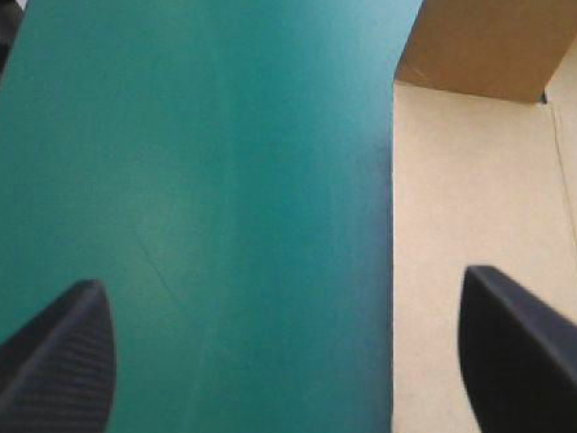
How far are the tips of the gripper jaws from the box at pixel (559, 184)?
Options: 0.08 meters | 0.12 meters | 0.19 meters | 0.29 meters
0.29 meters
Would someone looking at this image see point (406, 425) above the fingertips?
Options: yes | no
no
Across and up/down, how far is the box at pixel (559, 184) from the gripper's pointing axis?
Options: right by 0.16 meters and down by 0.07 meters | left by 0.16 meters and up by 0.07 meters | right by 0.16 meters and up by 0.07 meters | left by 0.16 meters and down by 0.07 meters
right by 0.16 meters and down by 0.07 meters
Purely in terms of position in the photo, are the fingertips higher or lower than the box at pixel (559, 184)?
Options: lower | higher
lower
